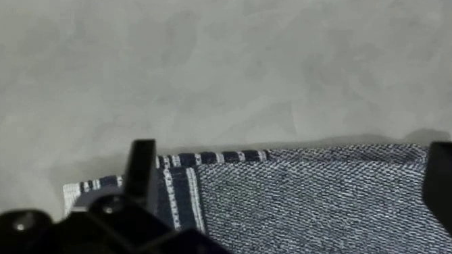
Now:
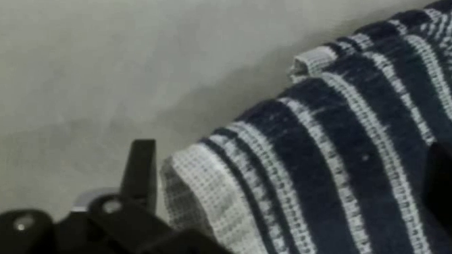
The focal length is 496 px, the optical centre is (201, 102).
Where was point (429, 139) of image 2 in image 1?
[177, 215]
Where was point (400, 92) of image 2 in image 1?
[171, 192]
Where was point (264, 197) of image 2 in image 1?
hidden
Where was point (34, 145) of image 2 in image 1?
[21, 159]
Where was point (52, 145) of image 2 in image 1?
[28, 162]
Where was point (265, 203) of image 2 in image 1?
hidden
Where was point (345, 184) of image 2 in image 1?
hidden
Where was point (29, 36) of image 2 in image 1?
[33, 117]
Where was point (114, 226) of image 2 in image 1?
on the gripper
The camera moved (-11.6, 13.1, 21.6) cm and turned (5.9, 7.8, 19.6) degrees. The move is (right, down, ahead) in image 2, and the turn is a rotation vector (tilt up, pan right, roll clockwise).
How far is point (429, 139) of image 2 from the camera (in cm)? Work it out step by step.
In image 1: (177, 215)
Lens distortion: small
Without the rotation = (177, 215) rotated by (-5.9, -7.8, -19.6) degrees = (158, 284)
Disparity in x = 158 - 429 = -271 px
Pixels from centre = 158 - 201 = -43 px
Depth = (focal length × move right - pixels from centre × move ahead) / disparity = (496 × (-11.6) - (-43) × 21.6) / (-271) = (-5753.6 - (-928.8)) / (-271) = -4824.8 / (-271) = 17.8 cm
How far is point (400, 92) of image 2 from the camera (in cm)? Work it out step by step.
In image 1: (171, 192)
Lens distortion: small
Without the rotation = (171, 192) rotated by (-5.9, -7.8, -19.6) degrees = (144, 263)
Disparity in x = 144 - 400 = -256 px
Pixels from centre = 144 - 201 = -57 px
Depth = (focal length × move right - pixels from centre × move ahead) / disparity = (496 × (-11.6) - (-57) × 21.6) / (-256) = (-5753.6 - (-1231.2)) / (-256) = -4522.4 / (-256) = 17.7 cm
